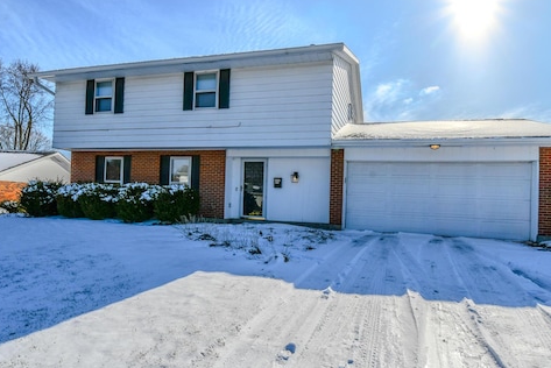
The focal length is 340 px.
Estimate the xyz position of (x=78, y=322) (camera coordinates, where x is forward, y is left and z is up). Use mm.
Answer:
(3207, 1796, -1272)

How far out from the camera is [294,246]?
6.78 m

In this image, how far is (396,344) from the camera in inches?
109

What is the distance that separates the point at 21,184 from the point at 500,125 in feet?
82.8

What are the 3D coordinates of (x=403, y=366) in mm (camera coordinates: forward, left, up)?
(2432, -966, -1369)

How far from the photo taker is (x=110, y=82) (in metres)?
12.5

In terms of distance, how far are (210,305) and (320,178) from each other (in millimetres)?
7231

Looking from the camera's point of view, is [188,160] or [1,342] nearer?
[1,342]

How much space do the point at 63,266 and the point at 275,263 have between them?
9.77 feet

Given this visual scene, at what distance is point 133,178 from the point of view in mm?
12492

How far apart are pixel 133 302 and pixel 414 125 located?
1088 cm

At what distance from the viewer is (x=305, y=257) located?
5.85 metres

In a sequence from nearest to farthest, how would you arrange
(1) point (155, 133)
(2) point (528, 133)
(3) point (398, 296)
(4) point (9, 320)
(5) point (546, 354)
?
(5) point (546, 354), (4) point (9, 320), (3) point (398, 296), (2) point (528, 133), (1) point (155, 133)

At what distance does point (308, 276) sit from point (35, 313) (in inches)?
122

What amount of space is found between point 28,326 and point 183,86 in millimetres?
9506

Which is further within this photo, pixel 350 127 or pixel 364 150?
pixel 350 127

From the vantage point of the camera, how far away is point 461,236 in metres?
8.79

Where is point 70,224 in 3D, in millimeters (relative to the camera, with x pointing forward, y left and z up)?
(8441, 4883, -973)

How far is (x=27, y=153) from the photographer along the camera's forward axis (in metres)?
24.5

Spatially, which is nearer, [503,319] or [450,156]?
[503,319]

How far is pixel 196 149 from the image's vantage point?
11.5m

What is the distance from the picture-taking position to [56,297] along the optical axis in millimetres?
3807

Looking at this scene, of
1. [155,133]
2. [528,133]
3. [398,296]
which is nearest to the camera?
[398,296]
